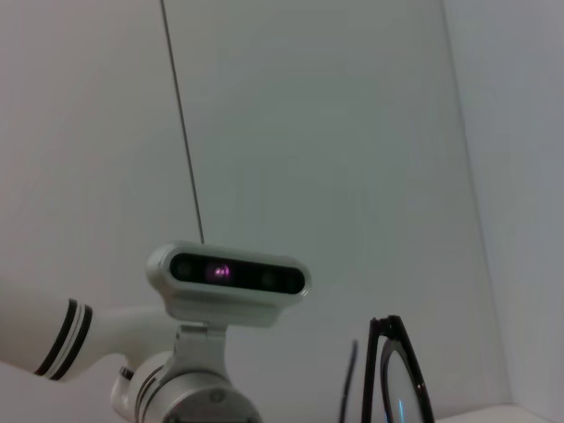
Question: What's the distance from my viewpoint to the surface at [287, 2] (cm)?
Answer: I'd say 78.2 cm.

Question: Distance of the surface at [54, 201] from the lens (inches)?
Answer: It's 28.9 in away.

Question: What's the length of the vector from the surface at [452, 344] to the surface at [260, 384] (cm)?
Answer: roughly 28.5 cm

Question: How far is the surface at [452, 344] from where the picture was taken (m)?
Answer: Around 0.820 m.

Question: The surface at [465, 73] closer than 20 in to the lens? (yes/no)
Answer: No

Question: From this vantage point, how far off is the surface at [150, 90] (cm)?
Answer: The camera is 74.8 cm from the surface at [150, 90].

